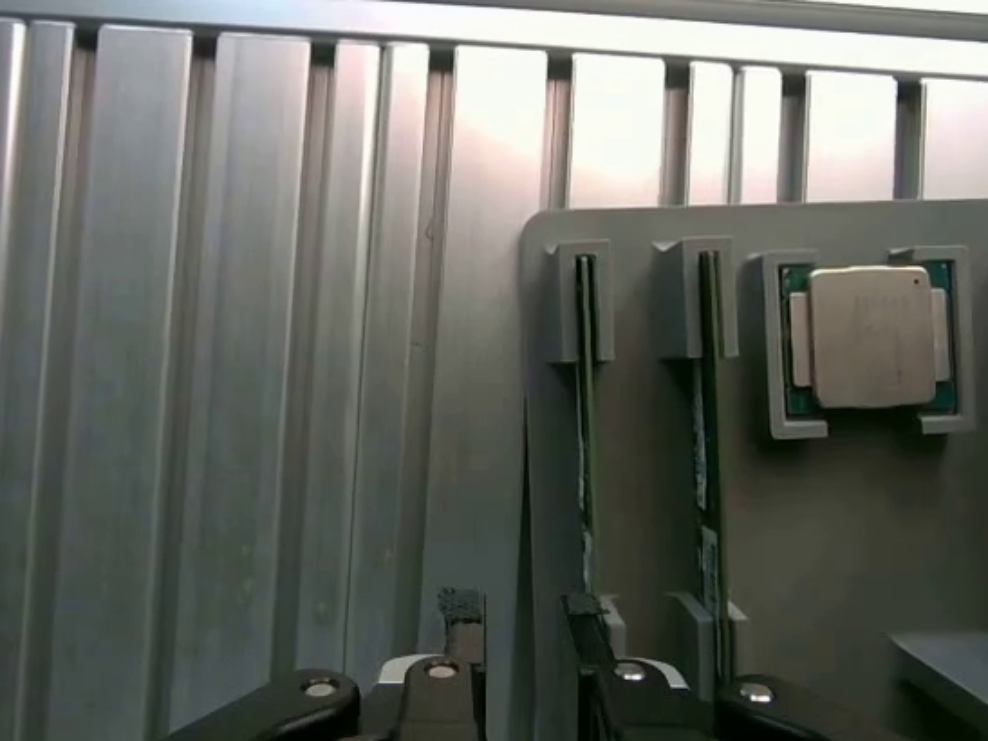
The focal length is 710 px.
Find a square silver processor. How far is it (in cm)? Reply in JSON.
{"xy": [871, 313], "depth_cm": 21.5}
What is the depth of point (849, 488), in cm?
22.7
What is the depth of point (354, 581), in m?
0.227
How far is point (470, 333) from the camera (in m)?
0.232
